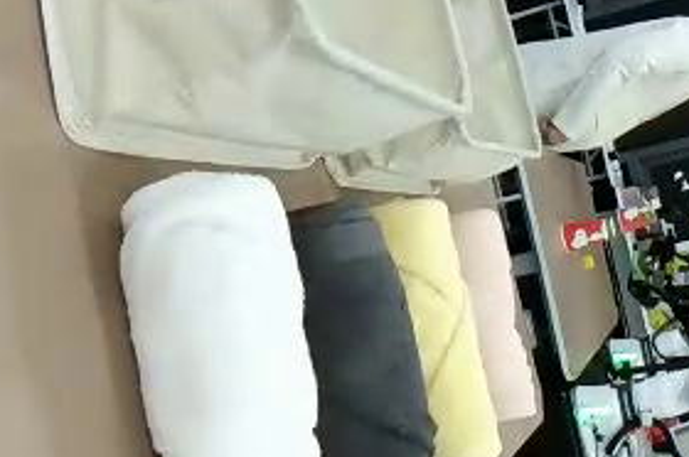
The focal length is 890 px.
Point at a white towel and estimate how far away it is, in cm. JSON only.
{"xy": [210, 273], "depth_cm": 38.8}
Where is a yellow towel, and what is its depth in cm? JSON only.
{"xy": [417, 229], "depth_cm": 70.4}
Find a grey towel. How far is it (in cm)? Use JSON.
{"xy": [375, 426], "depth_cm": 53.8}
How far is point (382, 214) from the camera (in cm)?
70.1
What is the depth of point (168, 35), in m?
0.383
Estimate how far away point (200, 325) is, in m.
0.386
